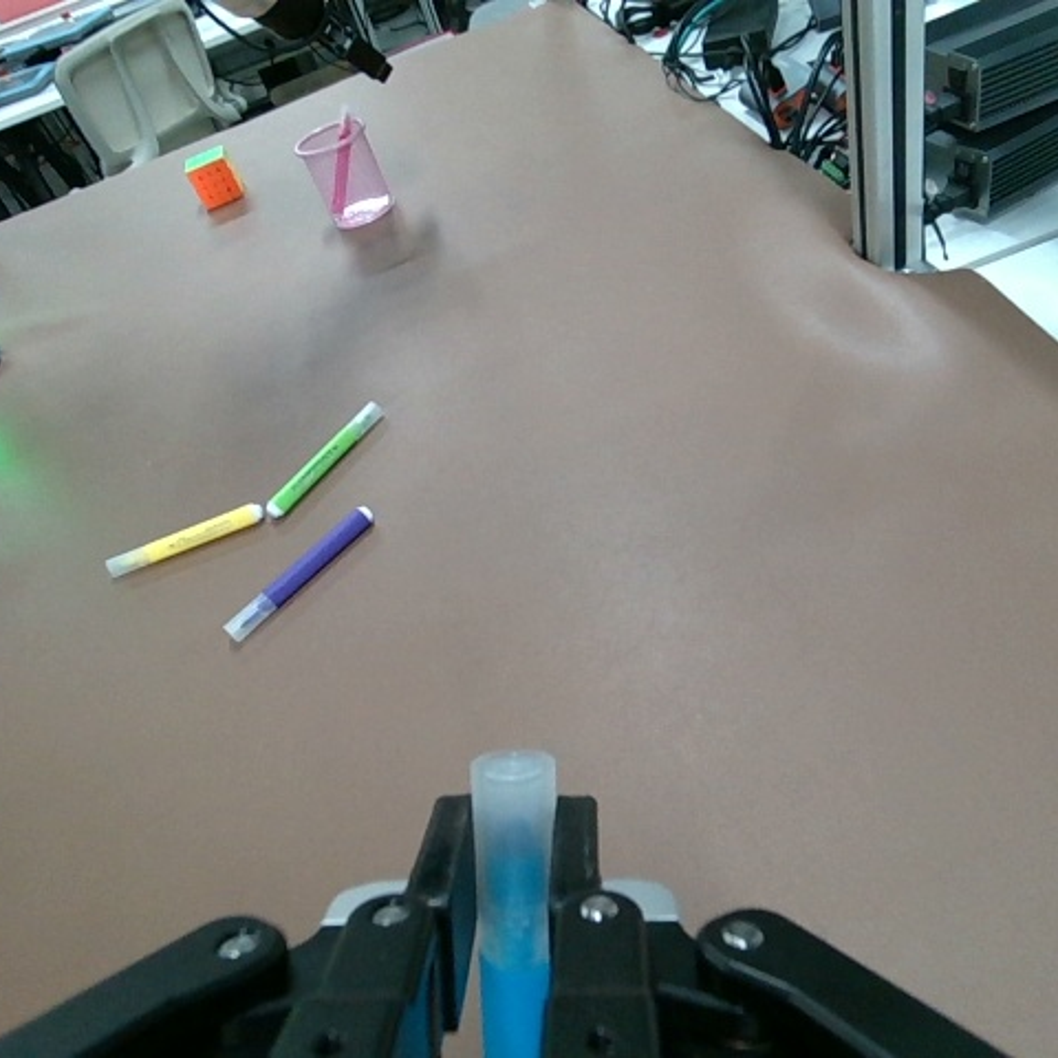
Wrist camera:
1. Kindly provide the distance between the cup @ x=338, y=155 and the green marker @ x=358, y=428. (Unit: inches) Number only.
18.6
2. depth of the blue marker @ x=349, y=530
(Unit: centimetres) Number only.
62.9
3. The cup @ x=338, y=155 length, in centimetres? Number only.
12.6
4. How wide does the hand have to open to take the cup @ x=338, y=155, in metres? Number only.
0.078
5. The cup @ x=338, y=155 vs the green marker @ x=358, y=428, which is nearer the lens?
green marker
